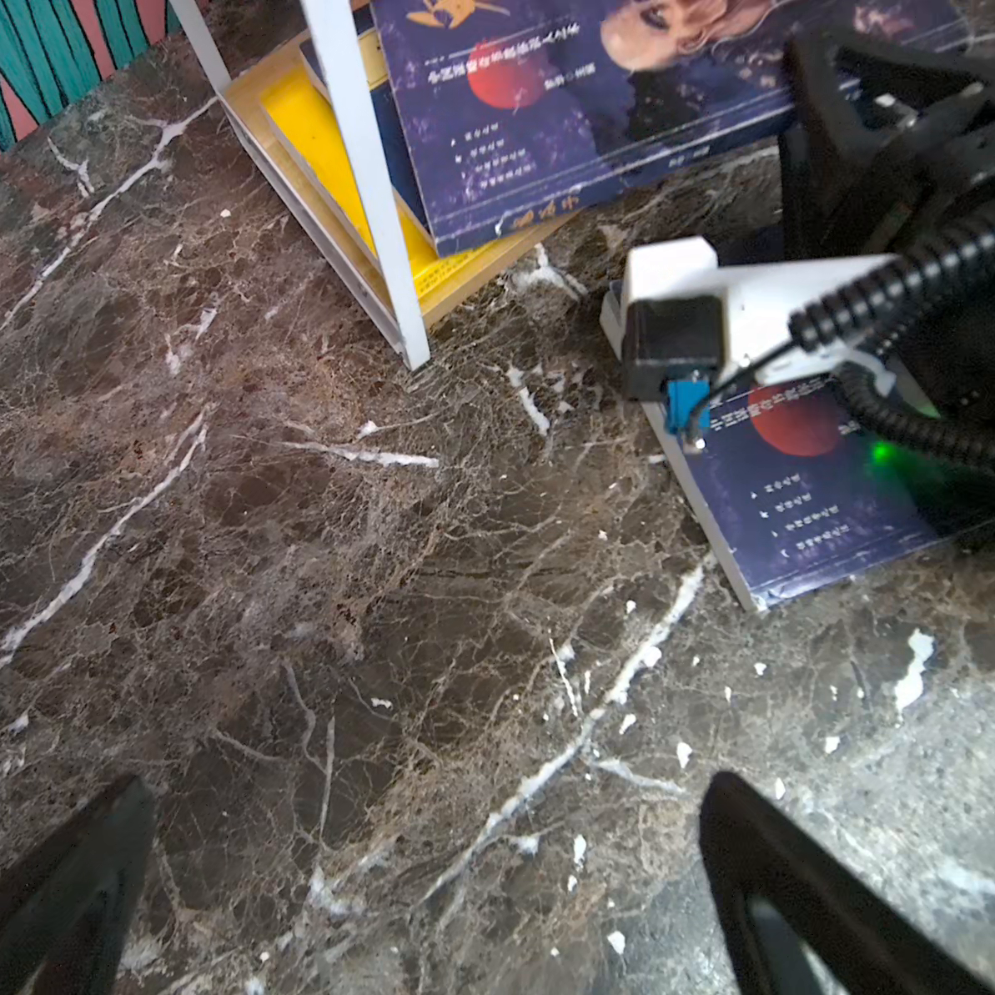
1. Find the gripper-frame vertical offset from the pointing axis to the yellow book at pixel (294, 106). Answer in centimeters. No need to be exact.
12 centimeters up
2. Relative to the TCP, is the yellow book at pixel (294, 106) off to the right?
no
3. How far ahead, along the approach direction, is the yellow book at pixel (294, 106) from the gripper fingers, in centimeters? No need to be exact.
28 centimeters
